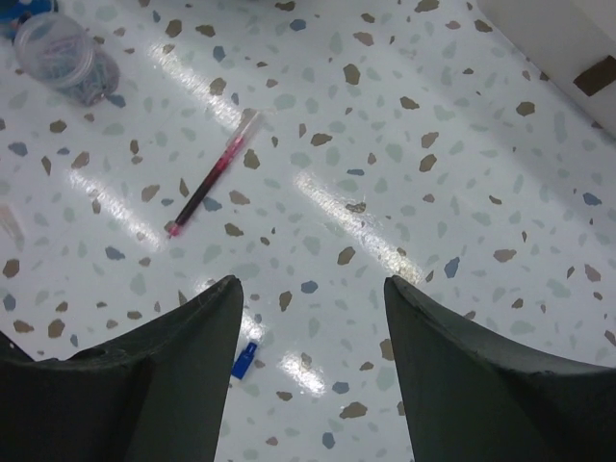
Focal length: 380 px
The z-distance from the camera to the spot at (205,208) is 35.8 centimetres.
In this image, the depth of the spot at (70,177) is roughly 35.5 centimetres.
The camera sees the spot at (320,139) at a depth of 36.2 centimetres.
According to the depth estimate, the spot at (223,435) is 35.4 centimetres from the camera.
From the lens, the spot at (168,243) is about 35.6 centimetres away.
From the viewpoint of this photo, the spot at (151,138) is 35.8 centimetres away.
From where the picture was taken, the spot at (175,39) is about 36.0 centimetres away.
